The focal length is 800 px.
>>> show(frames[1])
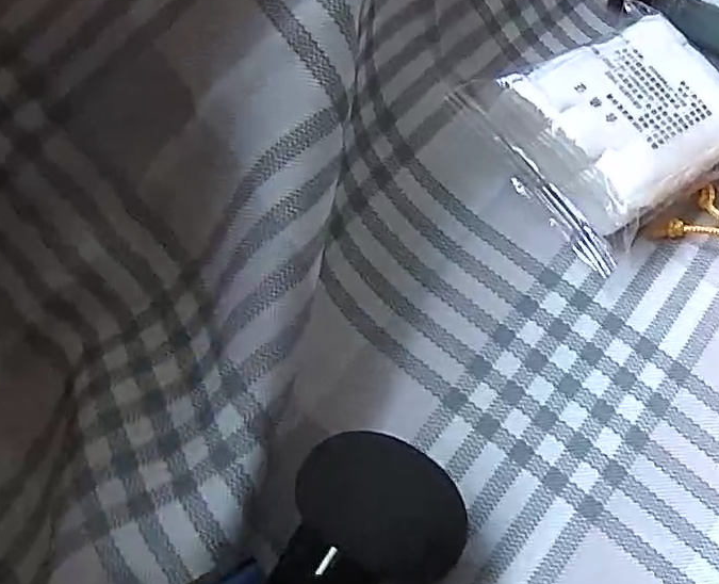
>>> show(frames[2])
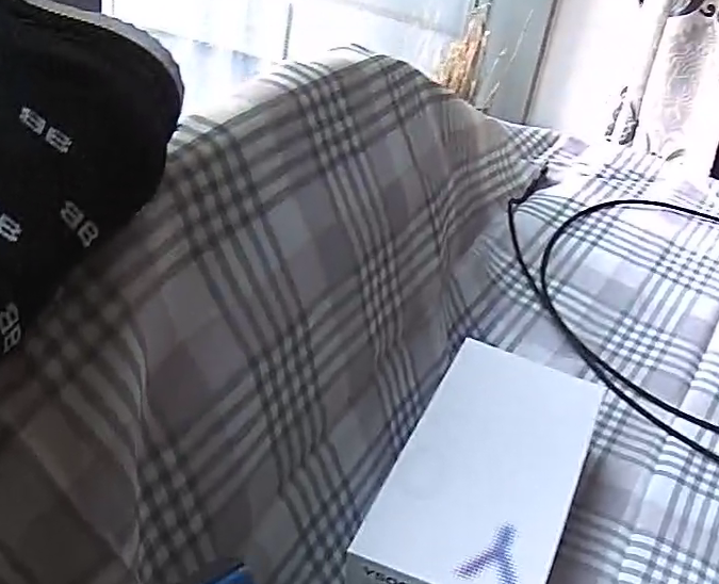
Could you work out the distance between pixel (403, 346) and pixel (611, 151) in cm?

41.2

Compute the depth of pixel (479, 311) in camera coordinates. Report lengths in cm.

57.9

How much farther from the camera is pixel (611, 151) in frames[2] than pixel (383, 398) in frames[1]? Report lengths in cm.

57.6

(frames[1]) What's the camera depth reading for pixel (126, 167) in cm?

19.3

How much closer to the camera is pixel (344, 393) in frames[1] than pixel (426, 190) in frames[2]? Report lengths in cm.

30.1

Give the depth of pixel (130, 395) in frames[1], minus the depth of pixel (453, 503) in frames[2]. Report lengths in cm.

-20.6

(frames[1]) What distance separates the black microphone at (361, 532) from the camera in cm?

15.5

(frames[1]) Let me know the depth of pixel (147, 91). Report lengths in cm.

19.1

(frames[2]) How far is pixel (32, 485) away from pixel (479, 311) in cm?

38.5

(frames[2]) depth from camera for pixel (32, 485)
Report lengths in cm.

25.5

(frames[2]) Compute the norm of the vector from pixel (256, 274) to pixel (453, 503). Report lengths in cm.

15.0

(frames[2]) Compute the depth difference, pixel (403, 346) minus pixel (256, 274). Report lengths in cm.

11.5

